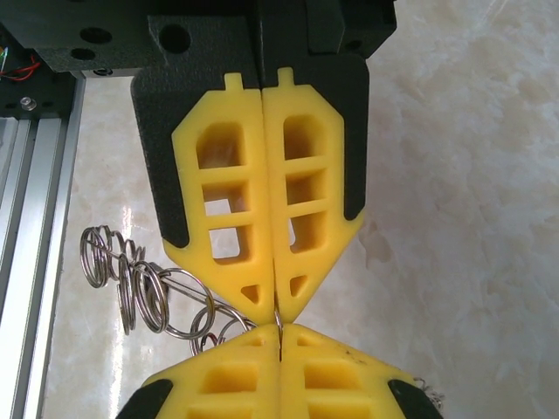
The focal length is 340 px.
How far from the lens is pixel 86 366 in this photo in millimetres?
266

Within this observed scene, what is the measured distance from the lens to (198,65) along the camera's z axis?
70mm

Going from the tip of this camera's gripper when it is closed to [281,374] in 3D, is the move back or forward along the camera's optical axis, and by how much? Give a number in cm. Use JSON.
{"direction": "back", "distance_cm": 2.8}

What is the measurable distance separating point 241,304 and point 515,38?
51.4cm

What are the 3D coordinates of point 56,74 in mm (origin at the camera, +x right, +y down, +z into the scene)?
(-233, -145, 355)

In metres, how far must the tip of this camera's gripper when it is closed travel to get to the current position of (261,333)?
0.012

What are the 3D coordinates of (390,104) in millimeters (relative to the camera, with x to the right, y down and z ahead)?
(122, -120, 377)

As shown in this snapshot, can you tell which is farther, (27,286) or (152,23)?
(27,286)

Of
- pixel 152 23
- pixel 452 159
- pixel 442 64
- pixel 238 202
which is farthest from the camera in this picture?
pixel 442 64

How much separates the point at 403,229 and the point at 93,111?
1.092 ft

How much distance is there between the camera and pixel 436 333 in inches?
11.36

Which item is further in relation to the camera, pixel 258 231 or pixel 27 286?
pixel 27 286

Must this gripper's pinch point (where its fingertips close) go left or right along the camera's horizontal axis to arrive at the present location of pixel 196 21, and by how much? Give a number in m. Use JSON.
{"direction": "left", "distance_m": 0.018}

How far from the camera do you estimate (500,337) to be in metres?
0.290

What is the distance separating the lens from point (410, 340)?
0.936 ft

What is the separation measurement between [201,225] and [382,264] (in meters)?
0.259

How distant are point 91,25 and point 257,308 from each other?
0.249ft

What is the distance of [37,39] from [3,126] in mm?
349

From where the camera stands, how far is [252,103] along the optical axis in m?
0.074

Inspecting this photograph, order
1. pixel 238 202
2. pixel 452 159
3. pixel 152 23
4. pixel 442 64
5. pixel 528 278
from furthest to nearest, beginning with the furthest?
pixel 442 64
pixel 452 159
pixel 528 278
pixel 238 202
pixel 152 23

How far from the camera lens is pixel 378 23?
0.105 meters

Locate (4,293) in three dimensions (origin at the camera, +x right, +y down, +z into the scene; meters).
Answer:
(-0.229, 0.067, 0.283)

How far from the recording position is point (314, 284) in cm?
9.2

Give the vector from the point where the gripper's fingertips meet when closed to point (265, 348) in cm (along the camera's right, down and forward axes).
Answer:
(-0.4, -0.5, -1.7)

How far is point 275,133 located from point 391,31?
6.1 cm

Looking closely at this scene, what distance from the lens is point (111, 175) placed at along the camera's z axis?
12.88 inches

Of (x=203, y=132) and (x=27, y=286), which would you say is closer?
(x=203, y=132)
